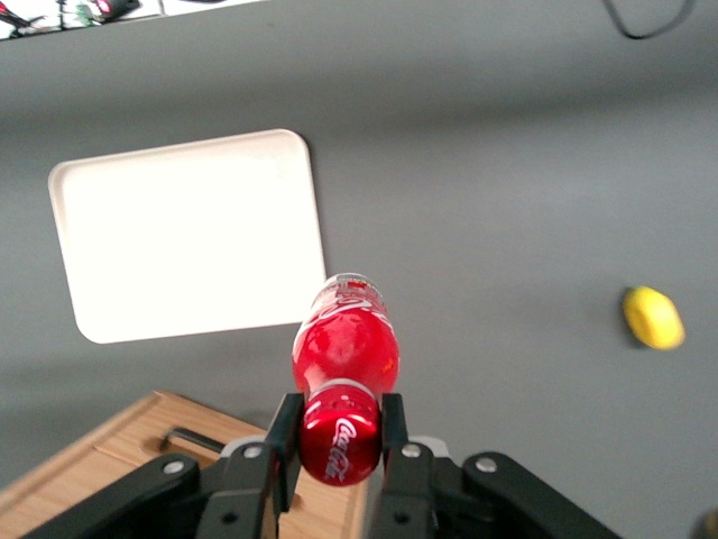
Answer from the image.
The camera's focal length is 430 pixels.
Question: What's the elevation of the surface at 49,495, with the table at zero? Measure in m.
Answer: 0.239

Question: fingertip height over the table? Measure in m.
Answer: 0.451

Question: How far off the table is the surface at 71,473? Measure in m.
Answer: 0.207

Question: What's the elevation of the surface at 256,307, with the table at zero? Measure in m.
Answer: 0.000

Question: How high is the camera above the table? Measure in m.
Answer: 0.599

